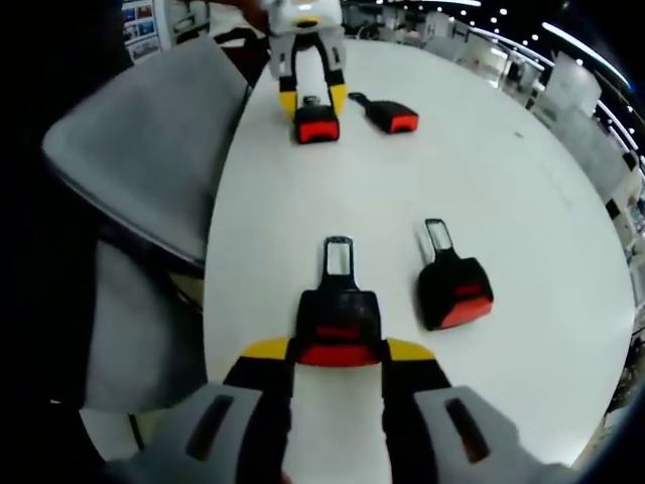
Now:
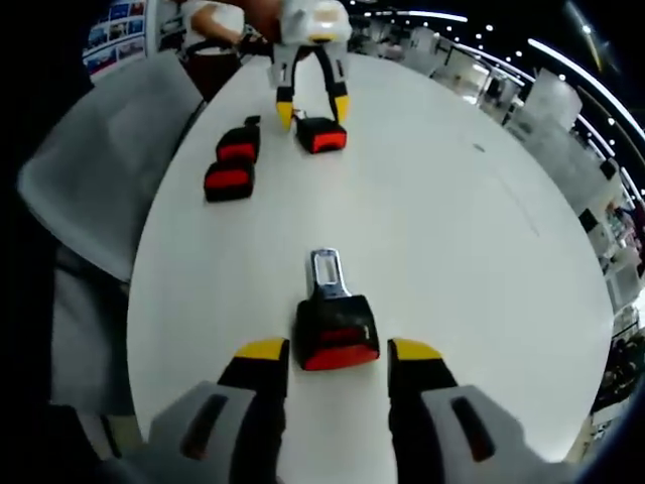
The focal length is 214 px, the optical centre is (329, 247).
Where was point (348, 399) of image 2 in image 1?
[463, 357]
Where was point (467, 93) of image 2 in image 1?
[488, 77]
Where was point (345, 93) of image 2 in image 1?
moved
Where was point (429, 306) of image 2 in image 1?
[510, 272]
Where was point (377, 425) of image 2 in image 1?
[483, 380]
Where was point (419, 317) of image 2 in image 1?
[505, 281]
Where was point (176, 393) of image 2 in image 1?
hidden
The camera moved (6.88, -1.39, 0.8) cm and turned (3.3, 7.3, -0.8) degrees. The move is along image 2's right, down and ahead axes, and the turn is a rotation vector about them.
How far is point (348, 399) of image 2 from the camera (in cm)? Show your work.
In image 1: (463, 357)
Lens distortion: too large to triangulate
Depth ≈ 11.7 cm
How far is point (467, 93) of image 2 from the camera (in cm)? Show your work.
In image 1: (488, 77)
Lens distortion: too large to triangulate
Depth ≈ 339.7 cm
